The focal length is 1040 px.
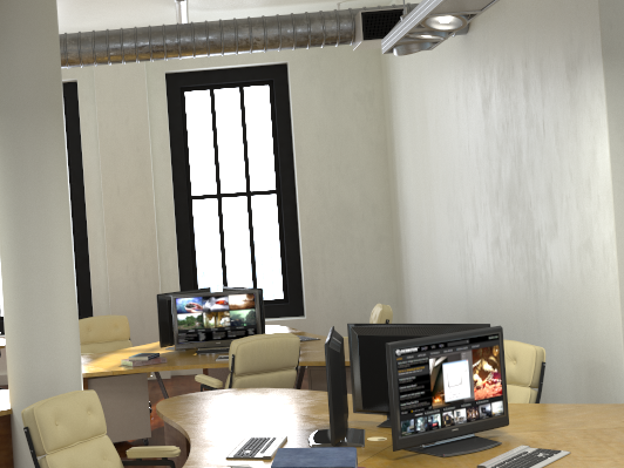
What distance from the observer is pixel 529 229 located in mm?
8503

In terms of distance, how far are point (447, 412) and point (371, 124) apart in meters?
8.77

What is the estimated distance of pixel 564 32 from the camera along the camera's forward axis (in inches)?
295

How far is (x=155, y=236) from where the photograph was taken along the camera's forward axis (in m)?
13.2

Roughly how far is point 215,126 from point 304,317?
277 centimetres

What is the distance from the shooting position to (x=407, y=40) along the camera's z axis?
626 centimetres

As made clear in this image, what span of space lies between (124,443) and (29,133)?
3.55 m

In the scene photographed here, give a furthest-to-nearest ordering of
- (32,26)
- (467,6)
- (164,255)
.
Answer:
(164,255) → (32,26) → (467,6)

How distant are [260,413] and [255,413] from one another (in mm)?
36

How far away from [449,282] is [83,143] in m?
5.13

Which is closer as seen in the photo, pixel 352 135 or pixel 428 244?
pixel 428 244

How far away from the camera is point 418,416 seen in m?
5.15

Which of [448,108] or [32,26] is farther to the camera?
[448,108]

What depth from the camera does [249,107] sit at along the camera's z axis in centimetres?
2152

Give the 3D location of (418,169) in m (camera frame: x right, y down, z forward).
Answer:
(1.14, -0.72, 12.11)

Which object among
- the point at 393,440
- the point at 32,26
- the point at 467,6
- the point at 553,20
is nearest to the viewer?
the point at 393,440

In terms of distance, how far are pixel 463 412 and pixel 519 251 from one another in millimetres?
3619

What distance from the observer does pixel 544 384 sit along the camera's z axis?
8.41 meters

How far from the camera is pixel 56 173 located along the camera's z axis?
6880mm

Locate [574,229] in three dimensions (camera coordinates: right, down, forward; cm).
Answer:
(173, -3, 759)

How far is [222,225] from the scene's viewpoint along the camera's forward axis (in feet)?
45.4

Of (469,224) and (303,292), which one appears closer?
(469,224)

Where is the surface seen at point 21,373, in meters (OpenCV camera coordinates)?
(-1.94, 0.95, 6.80)
